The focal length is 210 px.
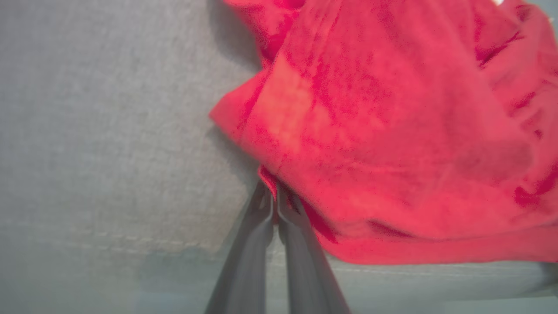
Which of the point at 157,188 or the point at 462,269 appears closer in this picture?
the point at 157,188

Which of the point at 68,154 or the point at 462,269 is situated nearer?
the point at 68,154

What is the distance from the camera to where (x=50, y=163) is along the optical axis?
84 millimetres

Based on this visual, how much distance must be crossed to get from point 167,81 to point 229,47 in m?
0.036

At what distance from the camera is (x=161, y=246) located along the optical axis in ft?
0.327

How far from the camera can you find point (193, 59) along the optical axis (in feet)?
0.340

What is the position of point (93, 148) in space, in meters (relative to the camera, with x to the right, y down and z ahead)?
(-0.079, -0.008, 0.089)

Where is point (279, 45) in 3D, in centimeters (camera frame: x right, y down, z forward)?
(0.0, -5.9, 10.2)

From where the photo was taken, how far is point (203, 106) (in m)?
0.102

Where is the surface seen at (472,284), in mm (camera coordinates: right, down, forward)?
(152, 92, 160)

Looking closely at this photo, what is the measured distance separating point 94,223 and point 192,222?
4.0 cm

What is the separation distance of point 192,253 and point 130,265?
29mm

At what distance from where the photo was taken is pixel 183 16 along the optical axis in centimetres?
10.6

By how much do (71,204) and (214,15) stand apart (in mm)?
112

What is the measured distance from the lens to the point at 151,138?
0.311ft

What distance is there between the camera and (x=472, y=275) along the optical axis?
0.157 meters

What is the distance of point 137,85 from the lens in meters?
0.096

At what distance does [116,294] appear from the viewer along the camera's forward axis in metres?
0.100

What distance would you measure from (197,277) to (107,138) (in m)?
0.079

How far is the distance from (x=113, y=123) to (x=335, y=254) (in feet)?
0.418

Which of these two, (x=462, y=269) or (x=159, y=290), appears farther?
(x=462, y=269)
